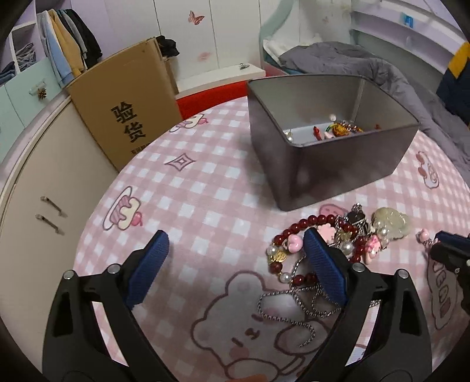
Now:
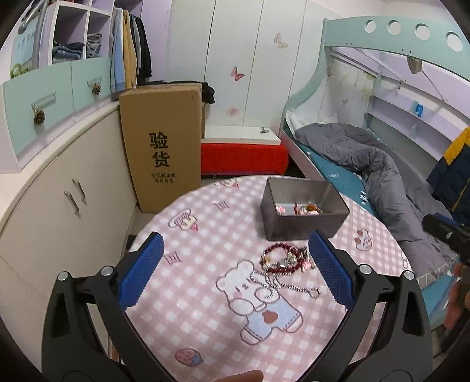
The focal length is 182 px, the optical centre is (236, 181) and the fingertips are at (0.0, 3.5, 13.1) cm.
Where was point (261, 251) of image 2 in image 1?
[270, 241]
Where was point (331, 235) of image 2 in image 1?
[391, 170]
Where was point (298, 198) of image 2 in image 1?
[312, 115]
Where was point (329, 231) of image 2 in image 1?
[390, 164]
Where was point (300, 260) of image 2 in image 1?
[359, 243]
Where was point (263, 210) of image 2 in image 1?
[258, 148]
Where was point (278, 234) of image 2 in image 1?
[302, 190]
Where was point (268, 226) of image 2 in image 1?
[275, 179]
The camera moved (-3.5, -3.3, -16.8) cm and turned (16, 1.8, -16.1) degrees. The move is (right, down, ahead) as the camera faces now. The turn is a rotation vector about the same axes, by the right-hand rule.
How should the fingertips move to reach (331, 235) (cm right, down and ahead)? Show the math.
Same point in image 1: (391, 170)
Lens distortion: too large to triangulate
Depth by eye ≈ 29.9 cm
Right of the camera ≈ 18.0 cm
Down from the camera ≈ 10.3 cm
Offset = (right, down, depth) − fingertips = (18.0, 10.3, 29.9) − (0.0, 3.5, 13.1) = (18.0, 6.8, 16.8) cm
Between the fingers? no
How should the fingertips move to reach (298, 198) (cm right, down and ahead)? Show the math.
Same point in image 1: (312, 115)
Lens distortion: too large to triangulate
Depth by eye ≈ 36.2 cm
Right of the camera ≈ 12.8 cm
Down from the camera ≈ 3.6 cm
Offset = (right, down, depth) − fingertips = (12.8, 3.6, 36.2) − (0.0, 3.5, 13.1) = (12.8, 0.1, 23.1) cm
Between the fingers? no
